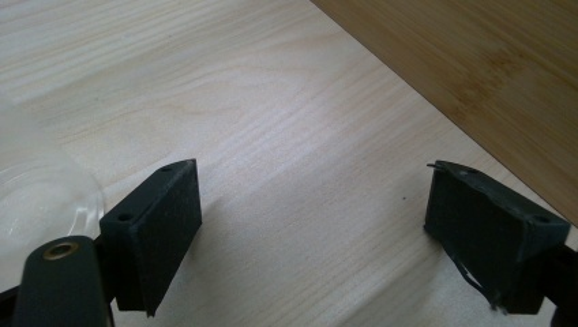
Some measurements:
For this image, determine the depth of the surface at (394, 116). 12.3 cm
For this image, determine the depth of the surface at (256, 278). 9.4 cm
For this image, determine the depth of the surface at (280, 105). 12.7 cm
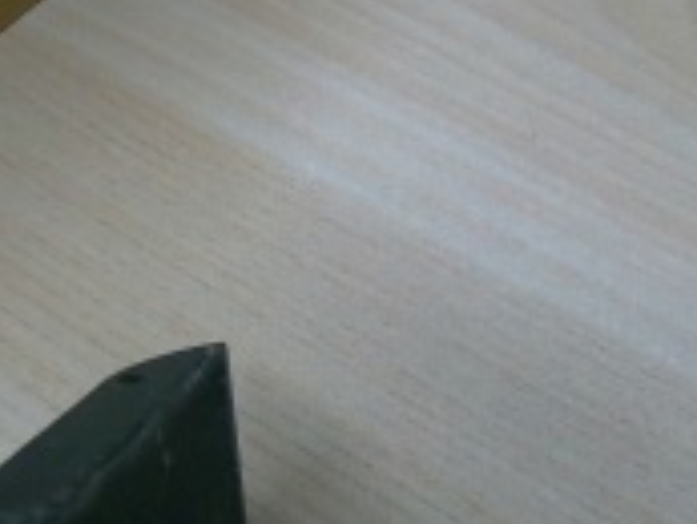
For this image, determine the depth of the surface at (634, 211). 12.3 cm
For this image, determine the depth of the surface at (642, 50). 14.0 cm
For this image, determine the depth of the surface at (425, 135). 13.9 cm
